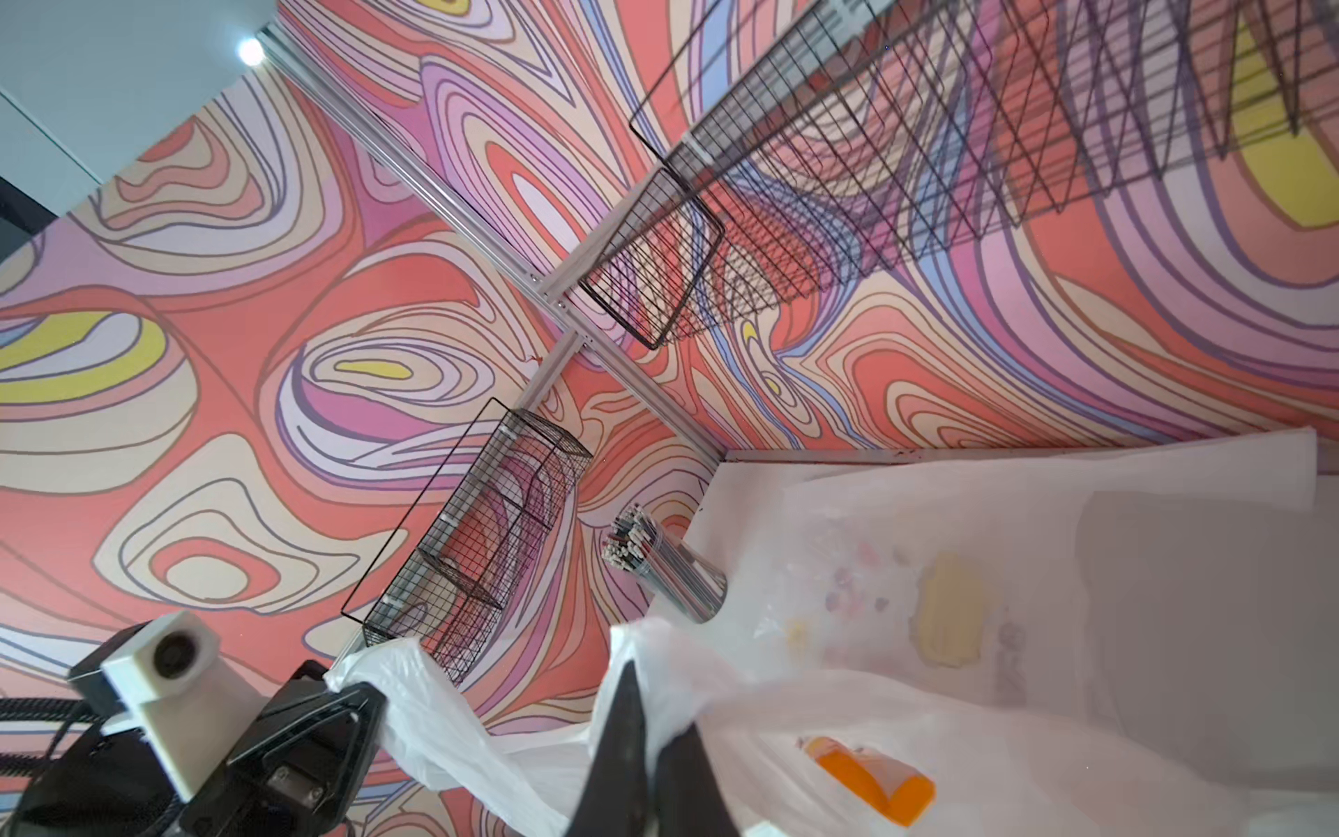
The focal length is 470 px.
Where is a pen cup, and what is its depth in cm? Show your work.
Position in the image: (667, 572)
Endpoints: (612, 526), (723, 602)
Size in pixels = sqrt((723 - 612)^2 + (602 - 526)^2) = 135 px
True size: about 20.0 cm
Depth = focal length * true size / size in pixels = 470 * 20.0 / 135 = 69.6 cm
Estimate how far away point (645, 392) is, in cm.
91.3
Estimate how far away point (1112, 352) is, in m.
0.403
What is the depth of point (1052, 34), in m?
0.281
